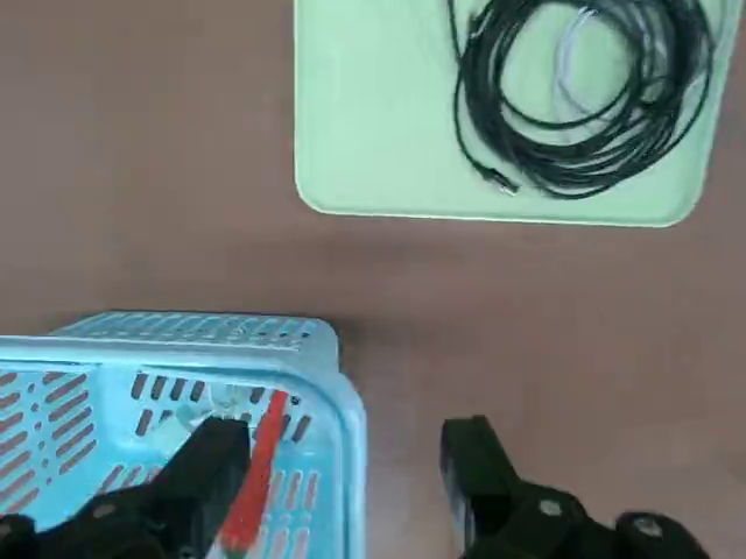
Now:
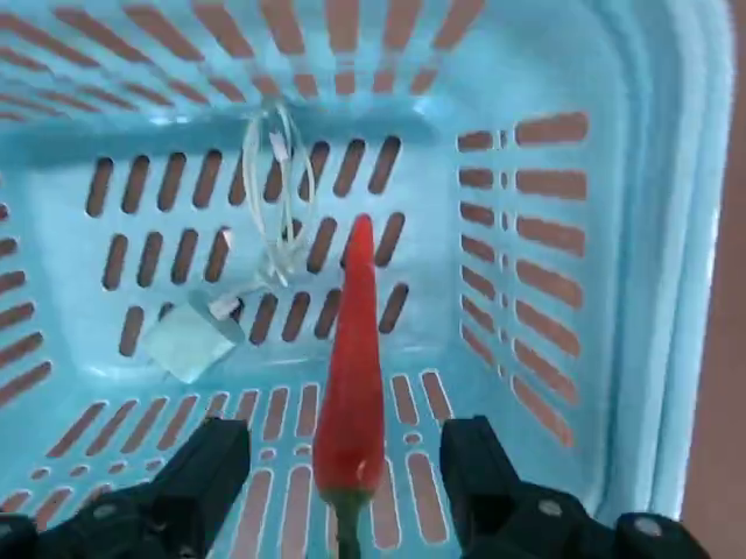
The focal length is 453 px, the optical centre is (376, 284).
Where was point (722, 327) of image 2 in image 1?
[513, 466]
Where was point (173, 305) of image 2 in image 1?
[169, 413]
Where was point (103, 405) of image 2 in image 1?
[123, 467]
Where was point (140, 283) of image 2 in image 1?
[152, 398]
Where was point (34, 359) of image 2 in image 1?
[88, 438]
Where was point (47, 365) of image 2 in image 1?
[94, 441]
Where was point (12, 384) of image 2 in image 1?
[75, 455]
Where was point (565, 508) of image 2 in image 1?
on the gripper
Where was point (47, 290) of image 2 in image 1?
[99, 398]
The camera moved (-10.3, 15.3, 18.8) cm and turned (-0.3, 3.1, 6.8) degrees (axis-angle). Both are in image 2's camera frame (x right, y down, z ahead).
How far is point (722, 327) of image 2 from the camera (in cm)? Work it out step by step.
Match in image 1: (513, 466)
Lens distortion: small
Without the rotation = (513, 466) rotated by (0.3, -3.1, -6.8) degrees = (506, 445)
Disparity in x = 506 - 722 = -216 px
Pixels from centre = 506 - 376 = 130 px
Depth = (focal length × move right - pixels from centre × move ahead) / disparity = (453 × (-10.3) - 130 × 18.8) / (-216) = (-4665.9 - 2444) / (-216) = -7109.9 / (-216) = 32.9 cm
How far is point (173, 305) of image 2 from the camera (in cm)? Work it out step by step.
Match in image 1: (169, 413)
Lens distortion: small
Without the rotation = (169, 413) rotated by (0.3, -3.1, -6.8) degrees = (156, 439)
Disparity in y = 439 - 305 = 134 px
Pixels from centre = 439 - 284 = 155 px
Depth = (focal length × move down - pixels from centre × move ahead) / disparity = (453 × 15.3 - 155 × 18.8) / 134 = (6930.9 - 2914) / 134 = 4016.9 / 134 = 30.0 cm
